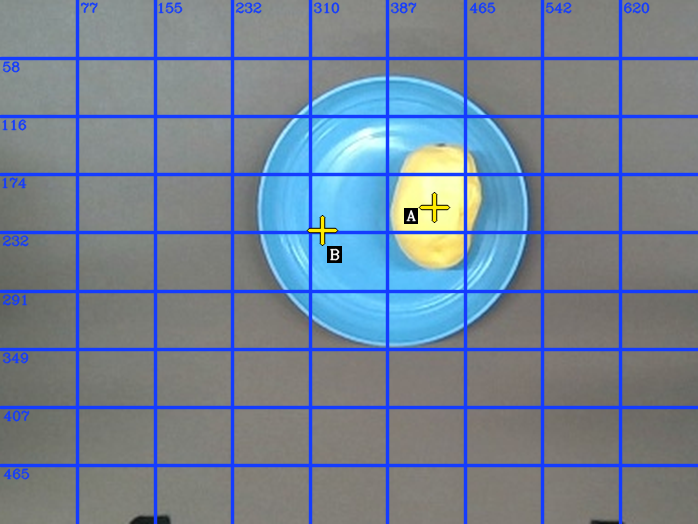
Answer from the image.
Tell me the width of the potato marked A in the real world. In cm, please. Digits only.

6.1

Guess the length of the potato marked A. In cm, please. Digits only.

8.7

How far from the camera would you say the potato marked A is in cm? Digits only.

49.1

